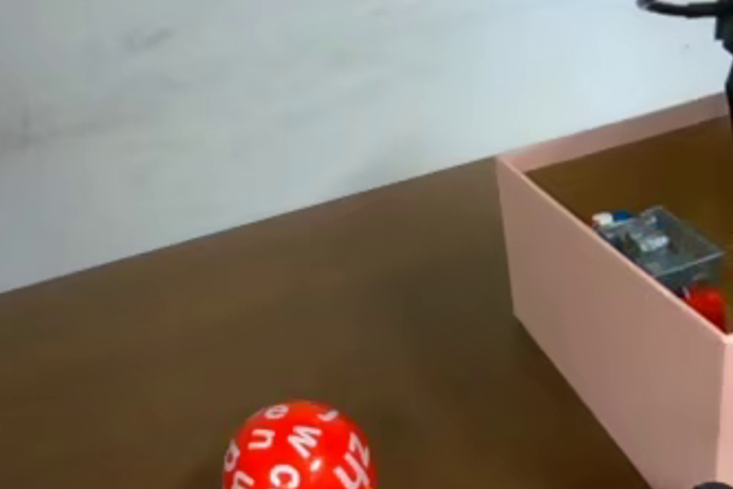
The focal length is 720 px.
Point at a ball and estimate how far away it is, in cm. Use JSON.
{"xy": [298, 470], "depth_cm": 28.7}
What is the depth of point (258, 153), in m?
0.617
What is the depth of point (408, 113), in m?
0.624
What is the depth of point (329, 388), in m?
0.409
